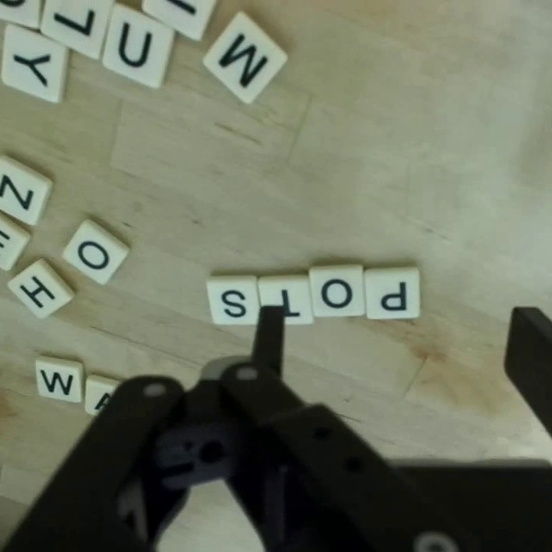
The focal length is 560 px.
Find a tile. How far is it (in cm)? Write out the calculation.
Pixel: (244, 60)
Edge pixels: (220, 36), (270, 81)
Size in pixels = sqrt((270 - 220)^2 + (81 - 36)^2) = 67 px
Physical size: about 1.9 cm
Distance from the camera = focal length * physical size / size in pixels = 560 * 1.9 / 67 = 15.9 cm
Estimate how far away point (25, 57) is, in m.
0.172
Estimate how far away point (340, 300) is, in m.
0.199
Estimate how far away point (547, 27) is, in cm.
15.4
